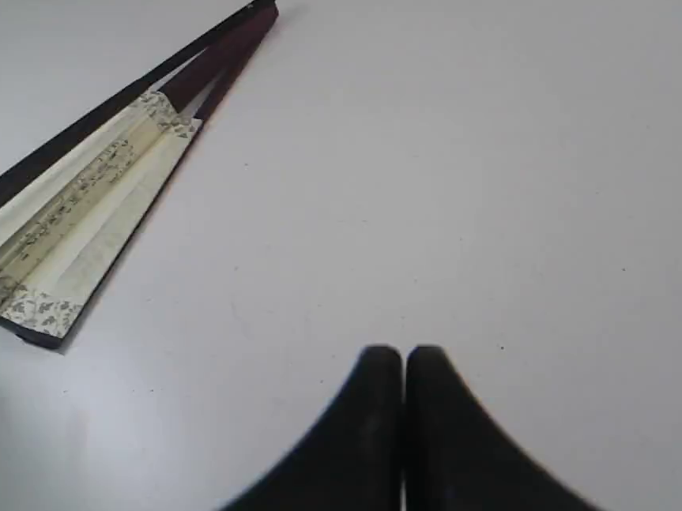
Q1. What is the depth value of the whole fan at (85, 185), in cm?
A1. The depth is 52.3 centimeters.

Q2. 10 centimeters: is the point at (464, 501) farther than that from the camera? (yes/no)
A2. No

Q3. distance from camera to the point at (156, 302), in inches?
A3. 18.6 inches, roughly.

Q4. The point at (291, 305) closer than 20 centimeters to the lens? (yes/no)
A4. No

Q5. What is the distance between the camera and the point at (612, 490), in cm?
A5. 36.9 centimeters.

